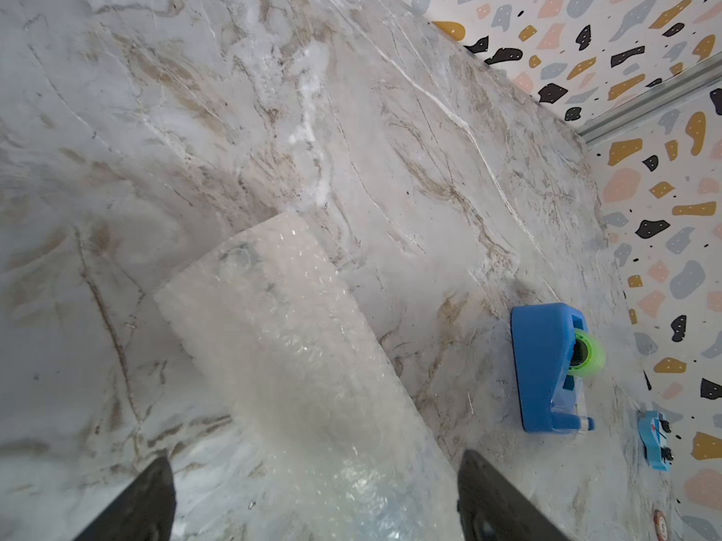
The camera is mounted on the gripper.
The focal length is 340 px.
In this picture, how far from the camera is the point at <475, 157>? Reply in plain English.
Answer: The point at <475, 157> sits 421mm from the camera.
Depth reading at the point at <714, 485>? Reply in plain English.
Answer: The depth of the point at <714, 485> is 617mm.
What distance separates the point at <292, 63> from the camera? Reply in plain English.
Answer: As far as I can tell, the point at <292, 63> is 261mm from the camera.
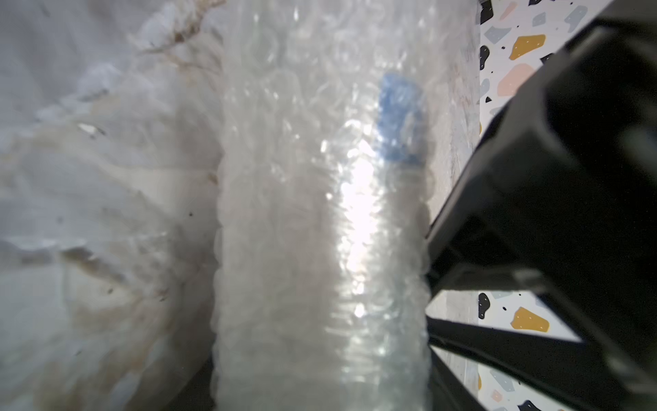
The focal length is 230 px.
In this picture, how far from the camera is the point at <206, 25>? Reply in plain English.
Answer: The point at <206, 25> sits 88mm from the camera.
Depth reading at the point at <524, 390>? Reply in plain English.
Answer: The depth of the point at <524, 390> is 423mm.
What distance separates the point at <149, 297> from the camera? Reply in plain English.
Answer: As far as I can tell, the point at <149, 297> is 75mm from the camera.
